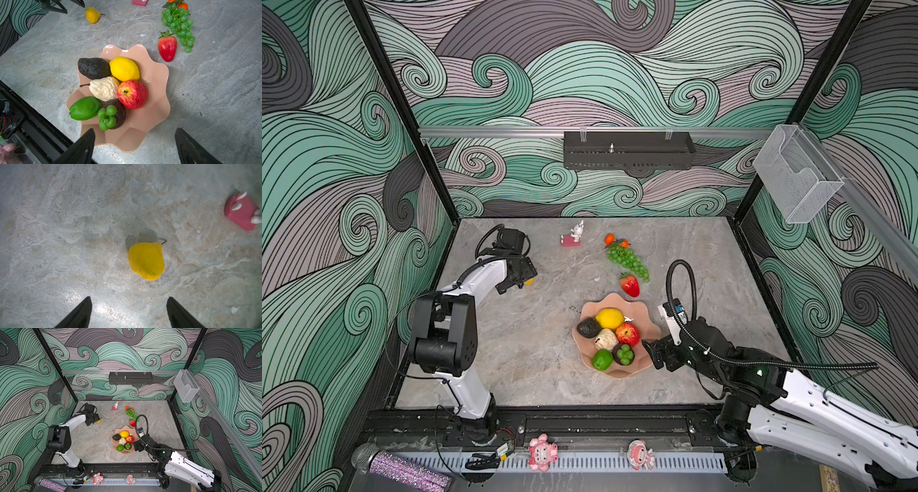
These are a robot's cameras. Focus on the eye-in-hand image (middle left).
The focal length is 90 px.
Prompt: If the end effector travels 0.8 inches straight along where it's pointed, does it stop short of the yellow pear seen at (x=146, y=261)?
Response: Yes.

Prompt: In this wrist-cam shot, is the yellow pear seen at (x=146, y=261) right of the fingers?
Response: Yes.

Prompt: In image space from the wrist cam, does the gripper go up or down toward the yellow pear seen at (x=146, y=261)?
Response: up

